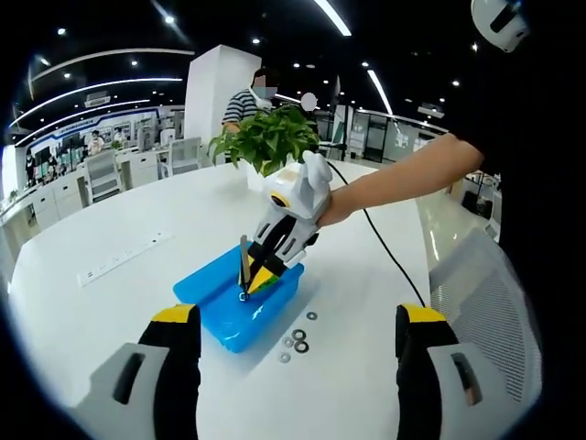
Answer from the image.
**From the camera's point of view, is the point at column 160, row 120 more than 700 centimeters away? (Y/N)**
N

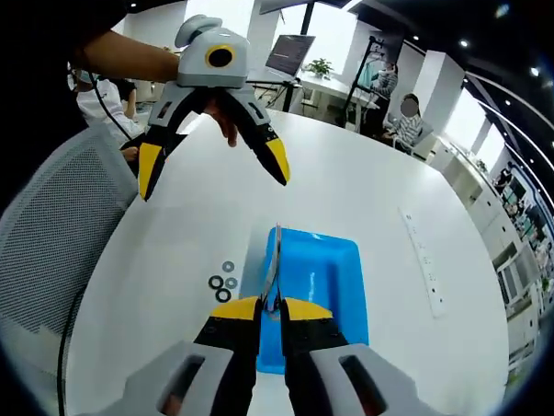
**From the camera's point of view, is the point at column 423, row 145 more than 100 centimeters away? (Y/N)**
Y

